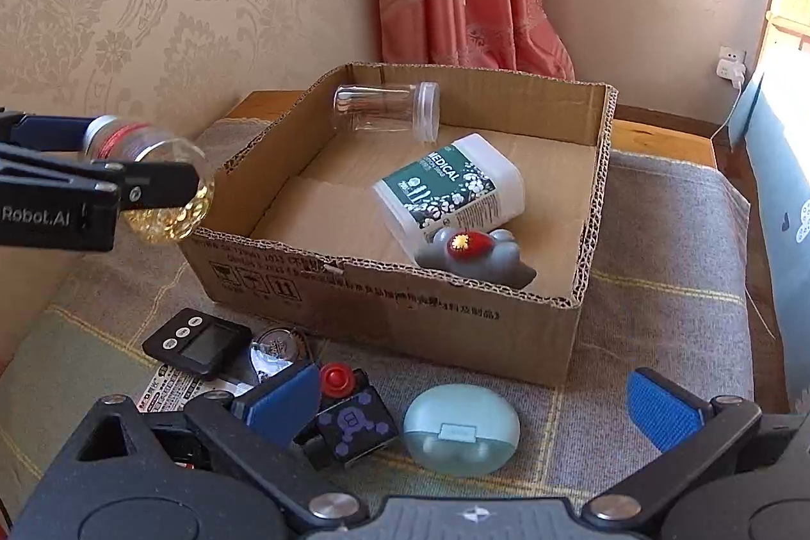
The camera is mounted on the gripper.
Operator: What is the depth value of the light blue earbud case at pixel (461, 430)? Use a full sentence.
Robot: Seen from the camera, the light blue earbud case at pixel (461, 430) lies at a depth of 225 millimeters.
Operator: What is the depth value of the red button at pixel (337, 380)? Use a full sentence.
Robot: Seen from the camera, the red button at pixel (337, 380) lies at a depth of 230 millimeters.
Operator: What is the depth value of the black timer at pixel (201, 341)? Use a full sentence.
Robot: Seen from the camera, the black timer at pixel (201, 341) lies at a depth of 274 millimeters.
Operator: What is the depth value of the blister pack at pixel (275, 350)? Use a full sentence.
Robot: Seen from the camera, the blister pack at pixel (275, 350) lies at a depth of 271 millimeters.
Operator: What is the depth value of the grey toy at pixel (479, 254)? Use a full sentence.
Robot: Seen from the camera, the grey toy at pixel (479, 254) lies at a depth of 225 millimeters.
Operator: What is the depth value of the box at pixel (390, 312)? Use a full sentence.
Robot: Seen from the camera, the box at pixel (390, 312) lies at a depth of 246 millimeters.
